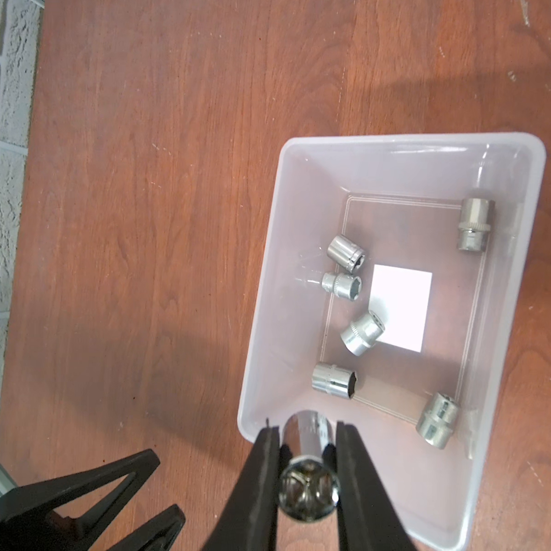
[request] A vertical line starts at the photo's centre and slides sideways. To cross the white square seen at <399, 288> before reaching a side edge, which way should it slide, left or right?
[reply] right
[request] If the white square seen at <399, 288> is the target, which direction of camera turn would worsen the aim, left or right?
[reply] left
